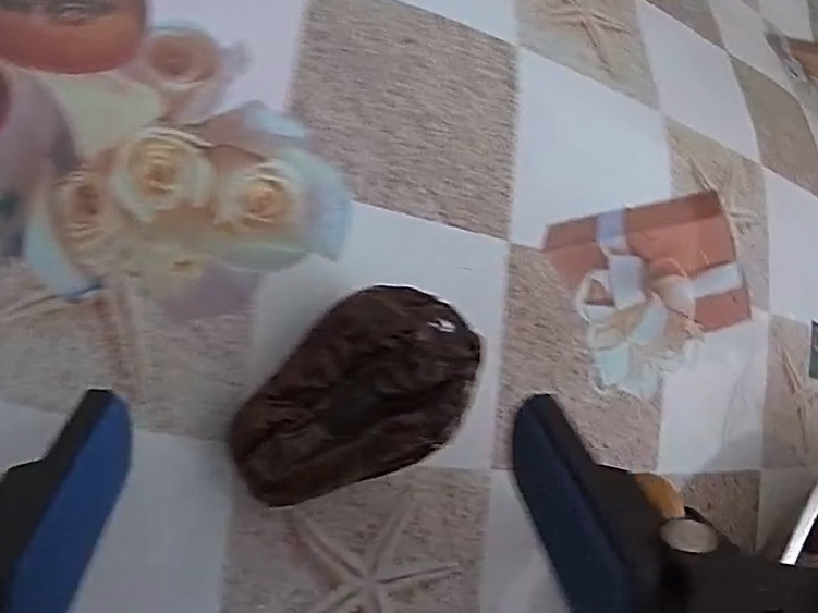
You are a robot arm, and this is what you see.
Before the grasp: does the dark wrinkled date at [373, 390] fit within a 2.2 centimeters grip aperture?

nope

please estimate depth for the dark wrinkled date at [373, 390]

around 0.122 meters

